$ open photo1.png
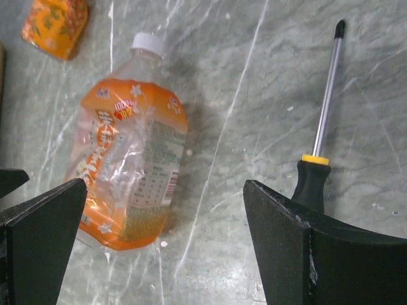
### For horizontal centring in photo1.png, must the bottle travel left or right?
right

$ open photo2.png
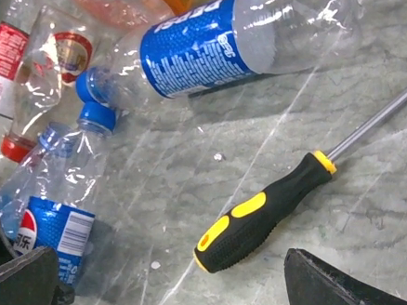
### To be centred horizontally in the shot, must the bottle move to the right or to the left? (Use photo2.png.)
left

